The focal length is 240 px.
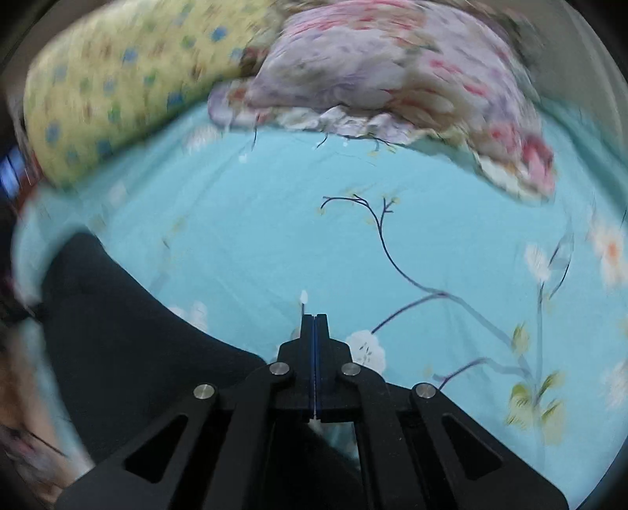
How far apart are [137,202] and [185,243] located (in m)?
0.127

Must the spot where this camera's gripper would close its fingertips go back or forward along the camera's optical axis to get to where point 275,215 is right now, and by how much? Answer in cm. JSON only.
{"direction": "forward", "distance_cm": 5.7}

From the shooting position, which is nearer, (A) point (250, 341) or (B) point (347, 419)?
(B) point (347, 419)

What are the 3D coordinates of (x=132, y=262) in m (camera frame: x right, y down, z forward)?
(-0.174, 0.004, 0.187)

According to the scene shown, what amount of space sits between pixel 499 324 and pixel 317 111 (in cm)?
28.9

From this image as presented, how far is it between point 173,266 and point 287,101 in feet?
0.801

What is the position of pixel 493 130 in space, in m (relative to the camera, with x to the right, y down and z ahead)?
(0.192, -0.135, 0.173)

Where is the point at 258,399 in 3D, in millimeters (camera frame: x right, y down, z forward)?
(-16, 43, 63)

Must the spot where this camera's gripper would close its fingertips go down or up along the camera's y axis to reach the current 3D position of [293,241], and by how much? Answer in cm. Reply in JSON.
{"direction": "up", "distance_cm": 4.8}

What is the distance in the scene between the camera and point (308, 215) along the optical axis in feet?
0.598

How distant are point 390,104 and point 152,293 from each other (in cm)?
29.8

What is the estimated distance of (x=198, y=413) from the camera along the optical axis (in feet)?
0.177

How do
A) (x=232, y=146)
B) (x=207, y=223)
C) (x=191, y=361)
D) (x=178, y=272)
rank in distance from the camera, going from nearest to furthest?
(x=191, y=361) < (x=178, y=272) < (x=207, y=223) < (x=232, y=146)

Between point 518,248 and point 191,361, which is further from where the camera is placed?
point 518,248

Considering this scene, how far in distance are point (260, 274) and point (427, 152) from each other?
19.0cm

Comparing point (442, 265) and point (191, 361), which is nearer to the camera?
point (191, 361)

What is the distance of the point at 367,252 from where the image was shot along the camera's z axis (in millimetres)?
159

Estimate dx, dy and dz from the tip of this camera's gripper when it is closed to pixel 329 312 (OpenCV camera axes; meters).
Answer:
(0.010, -0.004, 0.012)

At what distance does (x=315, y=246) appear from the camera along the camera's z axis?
0.547 feet

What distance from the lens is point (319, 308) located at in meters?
0.143

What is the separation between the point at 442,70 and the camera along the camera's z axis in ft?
0.553

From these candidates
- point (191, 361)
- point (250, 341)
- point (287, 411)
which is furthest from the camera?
point (250, 341)

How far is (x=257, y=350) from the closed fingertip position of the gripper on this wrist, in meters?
0.038

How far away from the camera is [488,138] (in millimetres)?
178

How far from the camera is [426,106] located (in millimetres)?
198

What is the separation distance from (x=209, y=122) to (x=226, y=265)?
24.9 cm

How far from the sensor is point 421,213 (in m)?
0.169
